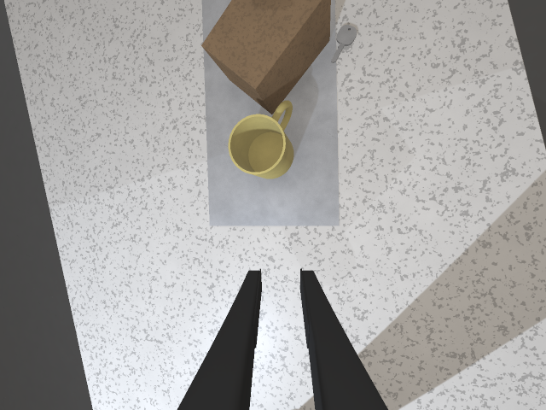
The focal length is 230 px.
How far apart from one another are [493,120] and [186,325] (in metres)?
0.575

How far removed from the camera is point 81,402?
1.275 metres

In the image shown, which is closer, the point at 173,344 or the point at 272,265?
the point at 272,265

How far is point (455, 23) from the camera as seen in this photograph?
320 millimetres

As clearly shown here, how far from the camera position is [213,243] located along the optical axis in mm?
411

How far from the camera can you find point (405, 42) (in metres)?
0.334

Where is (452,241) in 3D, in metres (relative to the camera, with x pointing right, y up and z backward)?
(0.253, -0.051, -0.330)

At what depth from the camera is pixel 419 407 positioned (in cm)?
34.7

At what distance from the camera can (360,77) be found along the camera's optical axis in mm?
349

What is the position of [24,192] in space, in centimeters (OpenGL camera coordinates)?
(-139.6, 6.9, -131.4)

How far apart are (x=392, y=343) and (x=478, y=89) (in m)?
0.379

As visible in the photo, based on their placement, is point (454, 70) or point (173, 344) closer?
point (454, 70)

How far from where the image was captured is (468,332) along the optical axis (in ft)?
1.080

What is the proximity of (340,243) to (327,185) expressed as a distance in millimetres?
91

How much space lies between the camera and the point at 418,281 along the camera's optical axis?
1.119 ft

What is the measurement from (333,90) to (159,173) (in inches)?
13.03

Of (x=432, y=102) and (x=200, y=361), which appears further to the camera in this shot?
(x=200, y=361)
